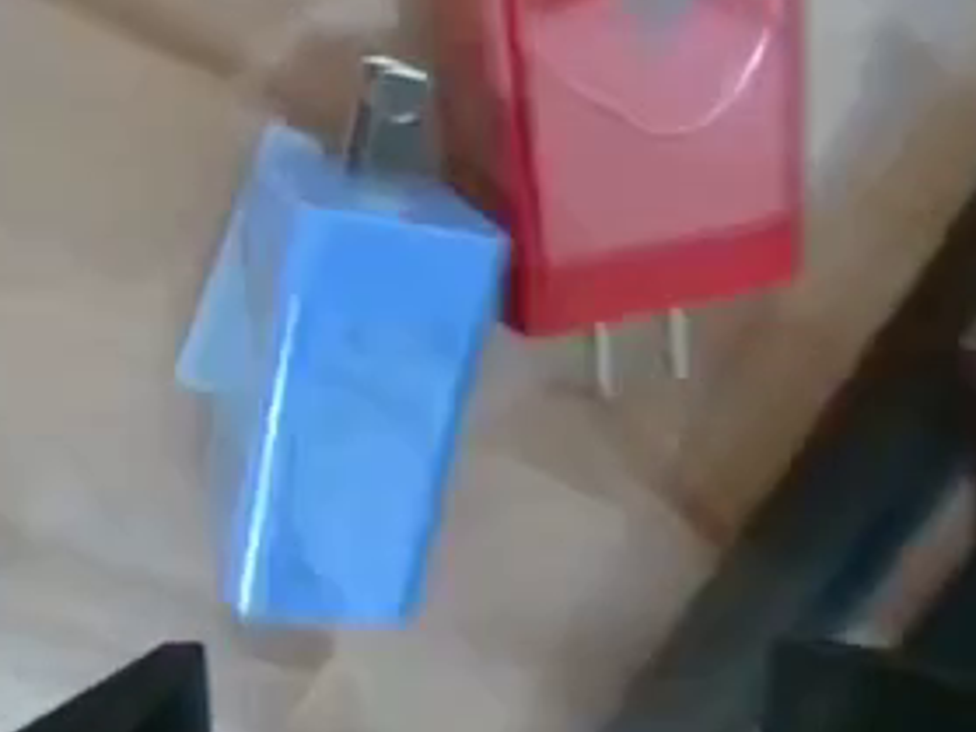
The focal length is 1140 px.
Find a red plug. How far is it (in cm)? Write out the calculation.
Position in the image: (620, 8)
Edges: (446, 144), (799, 125)
Span in the image = √((799 − 446)² + (144 − 125)²) = 354 px
Real span ≈ 5.1 cm
Depth = focal length × real span / span in the image = 1140 × 5.1 / 354 = 16.4 cm
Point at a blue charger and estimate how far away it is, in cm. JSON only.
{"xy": [348, 309], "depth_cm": 13.6}
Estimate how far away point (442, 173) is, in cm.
17.6
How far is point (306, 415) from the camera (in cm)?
14.2
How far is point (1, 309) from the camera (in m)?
0.177
